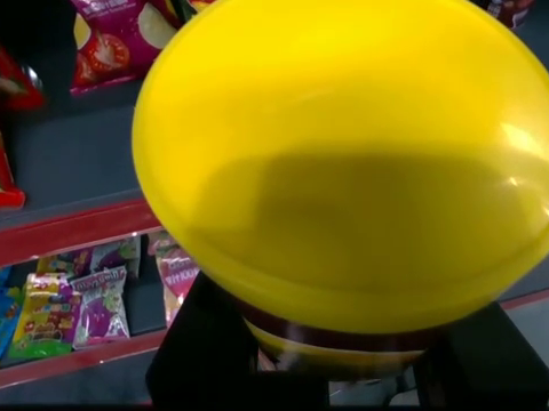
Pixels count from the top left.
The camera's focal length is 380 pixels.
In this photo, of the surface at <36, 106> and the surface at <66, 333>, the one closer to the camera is the surface at <36, 106>.
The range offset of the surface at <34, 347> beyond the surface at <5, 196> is 33.4cm.
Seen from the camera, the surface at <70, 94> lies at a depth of 48.9cm.
